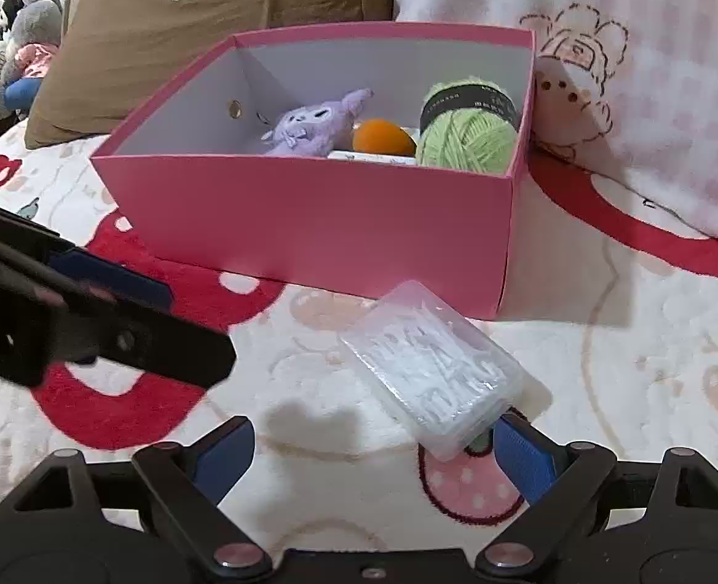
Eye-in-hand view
Prompt: please estimate depth for the box @ (x=313, y=220)
Tell me briefly.
Response: Looks like 25.4 cm.

Prompt: So how far is the box @ (x=313, y=220) from pixel (x=45, y=137)? Answer in a sentence.
Response: It's about 62.8 cm.

Prompt: What's farther from the viewpoint: pixel (x=45, y=137) or pixel (x=317, y=53)? Answer in a sentence.
Response: That's pixel (x=45, y=137).

Prompt: I'm trying to figure out if pixel (x=500, y=189) or the pink checked pillow @ (x=682, y=47) is closer to the camera. Which? Answer in a sentence.
Response: The closer one is pixel (x=500, y=189).

Prompt: From this vantage point, how far off is pixel (x=632, y=178)? Tell me briefly.
Response: Maybe 31.8 cm.

Prompt: Is pixel (x=448, y=108) at a shallower depth than pixel (x=441, y=171)? Write 1 for yes and 0 for no.
Response: 0

